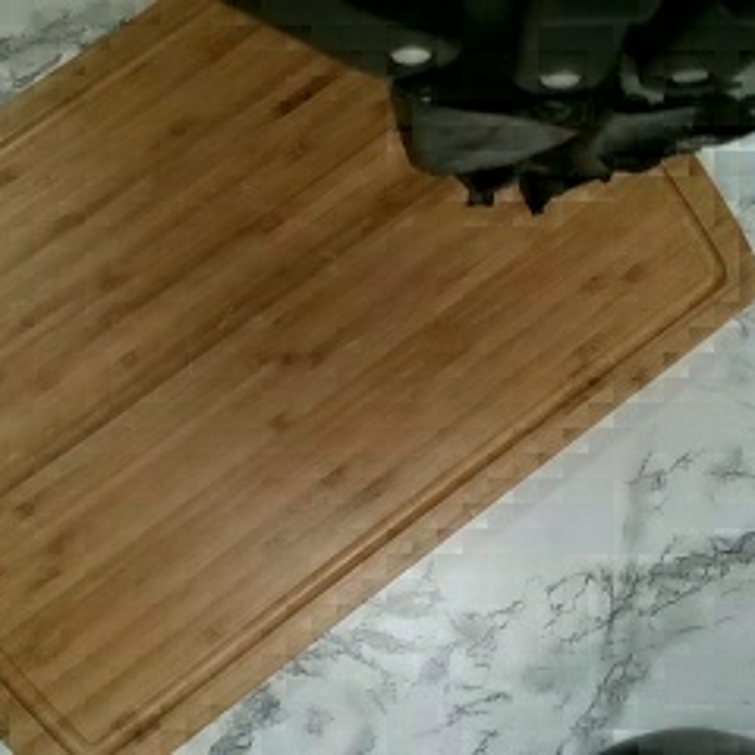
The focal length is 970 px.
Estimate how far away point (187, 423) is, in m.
0.450
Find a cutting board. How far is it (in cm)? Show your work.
Pixel: (209, 391)
Opposite edges: (61, 70), (419, 548)
Size in the image = √((419 - 61)² + (548 - 70)²) = 597 px
Real size ≈ 29.2 cm
Distance from the camera = focal length × real size / size in the image = 970 × 29.2 / 597 = 47.4 cm
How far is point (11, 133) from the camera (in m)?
0.478
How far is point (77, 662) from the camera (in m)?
0.437
